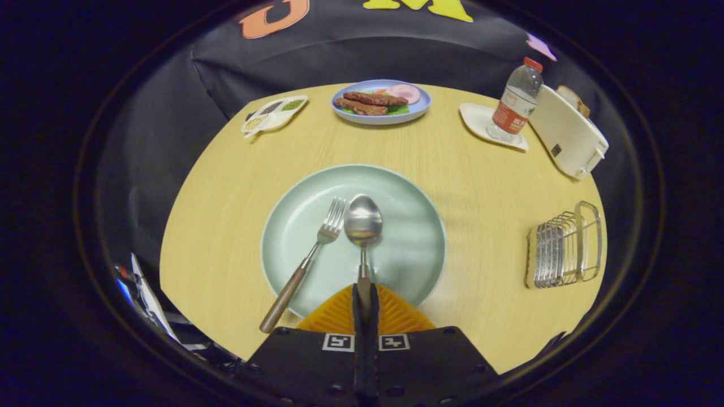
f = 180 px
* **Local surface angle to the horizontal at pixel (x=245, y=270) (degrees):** 0
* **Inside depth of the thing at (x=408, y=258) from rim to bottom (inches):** 1
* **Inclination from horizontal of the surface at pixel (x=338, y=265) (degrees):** 1
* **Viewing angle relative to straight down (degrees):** 28
